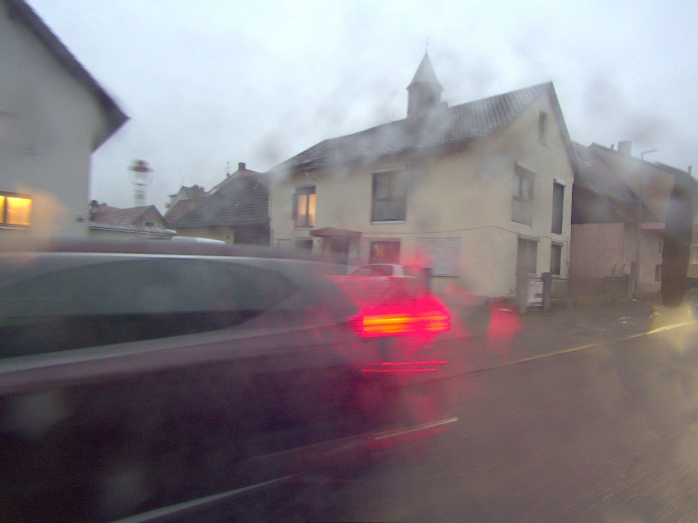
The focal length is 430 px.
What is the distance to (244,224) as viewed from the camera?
2670 cm

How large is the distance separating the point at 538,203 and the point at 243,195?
62.3ft

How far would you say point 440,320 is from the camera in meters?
2.85

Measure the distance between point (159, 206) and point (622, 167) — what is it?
3661 cm

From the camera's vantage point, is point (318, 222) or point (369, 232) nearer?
point (369, 232)

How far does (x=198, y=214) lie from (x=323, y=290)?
2949 centimetres

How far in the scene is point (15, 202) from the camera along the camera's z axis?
53.4 ft

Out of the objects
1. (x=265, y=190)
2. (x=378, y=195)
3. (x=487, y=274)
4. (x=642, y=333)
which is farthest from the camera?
(x=265, y=190)

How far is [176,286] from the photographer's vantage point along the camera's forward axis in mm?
2554

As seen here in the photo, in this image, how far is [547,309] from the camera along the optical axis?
13.5 metres

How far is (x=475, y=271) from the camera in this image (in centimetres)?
1578

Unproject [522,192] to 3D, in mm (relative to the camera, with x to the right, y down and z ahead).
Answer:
(6774, -2591, 16746)

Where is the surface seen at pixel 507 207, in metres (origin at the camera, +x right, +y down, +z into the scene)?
(5.97, -1.98, 16.18)

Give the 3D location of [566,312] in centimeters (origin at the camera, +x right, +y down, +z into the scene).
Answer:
(651, 146, 1276)

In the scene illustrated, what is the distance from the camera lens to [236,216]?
88.4 feet

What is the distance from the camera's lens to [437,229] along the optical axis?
16812 mm

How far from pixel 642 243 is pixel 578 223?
12.7 feet

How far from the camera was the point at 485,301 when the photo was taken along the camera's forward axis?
50.7 feet

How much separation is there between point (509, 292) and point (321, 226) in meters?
8.92

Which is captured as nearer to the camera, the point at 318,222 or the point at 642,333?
the point at 642,333

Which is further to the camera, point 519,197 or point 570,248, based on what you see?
point 570,248

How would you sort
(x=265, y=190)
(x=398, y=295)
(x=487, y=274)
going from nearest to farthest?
(x=398, y=295) < (x=487, y=274) < (x=265, y=190)

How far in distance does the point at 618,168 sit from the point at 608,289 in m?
12.1
